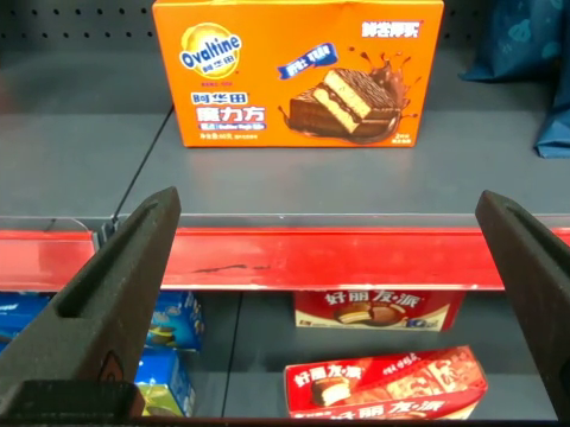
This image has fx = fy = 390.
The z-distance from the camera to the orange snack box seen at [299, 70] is 27.1 cm.
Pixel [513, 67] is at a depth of 36.0 cm.
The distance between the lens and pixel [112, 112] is 35.4 cm.
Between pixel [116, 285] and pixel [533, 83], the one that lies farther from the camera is pixel [533, 83].
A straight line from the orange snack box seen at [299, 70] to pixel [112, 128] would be 16.9 cm long.
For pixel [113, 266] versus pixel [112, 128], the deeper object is pixel [112, 128].
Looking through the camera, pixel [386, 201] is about 24.9 cm away.
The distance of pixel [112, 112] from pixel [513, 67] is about 37.9 cm.
